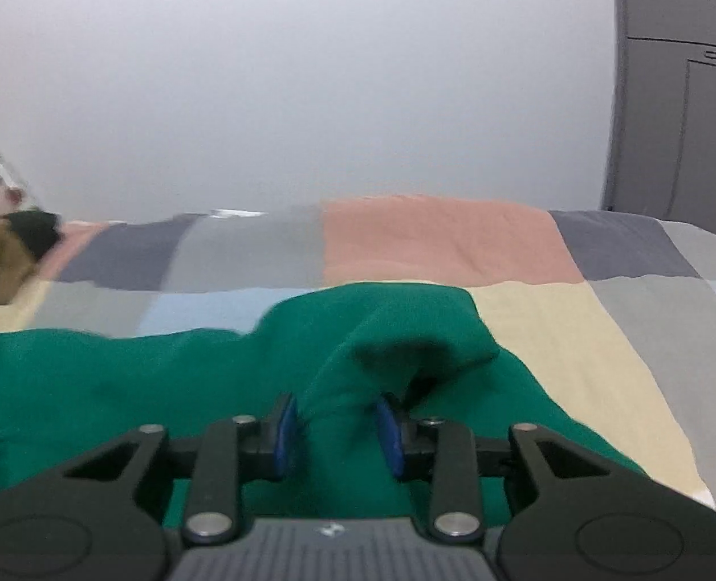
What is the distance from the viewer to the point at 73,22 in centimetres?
100.4

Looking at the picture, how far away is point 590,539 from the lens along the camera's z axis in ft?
0.16

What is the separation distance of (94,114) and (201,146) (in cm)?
43.8

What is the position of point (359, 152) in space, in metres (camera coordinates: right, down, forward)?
(0.008, -0.472, 1.393)

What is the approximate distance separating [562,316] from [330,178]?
4.063ft

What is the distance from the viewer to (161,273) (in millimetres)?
377

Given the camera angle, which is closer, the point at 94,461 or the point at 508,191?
the point at 94,461

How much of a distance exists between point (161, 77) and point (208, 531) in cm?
149.1

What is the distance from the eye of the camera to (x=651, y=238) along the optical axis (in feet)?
1.24

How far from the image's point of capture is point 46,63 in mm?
1061

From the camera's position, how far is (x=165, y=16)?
106.5cm

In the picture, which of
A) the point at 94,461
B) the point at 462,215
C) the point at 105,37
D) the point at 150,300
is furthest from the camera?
the point at 105,37

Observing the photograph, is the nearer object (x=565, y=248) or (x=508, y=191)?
(x=565, y=248)

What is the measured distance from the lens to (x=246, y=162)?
1373mm

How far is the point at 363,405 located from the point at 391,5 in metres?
1.39

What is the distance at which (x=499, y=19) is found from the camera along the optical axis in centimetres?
117.1

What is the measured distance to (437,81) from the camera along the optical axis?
128.0 cm

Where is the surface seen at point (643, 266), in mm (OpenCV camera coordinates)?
(272, -24, 337)

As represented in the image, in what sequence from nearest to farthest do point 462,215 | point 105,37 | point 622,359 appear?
point 622,359, point 462,215, point 105,37

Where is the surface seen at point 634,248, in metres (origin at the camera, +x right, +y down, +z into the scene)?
(0.279, -0.044, 0.361)

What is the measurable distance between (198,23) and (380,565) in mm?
1474

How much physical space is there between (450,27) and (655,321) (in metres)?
1.27
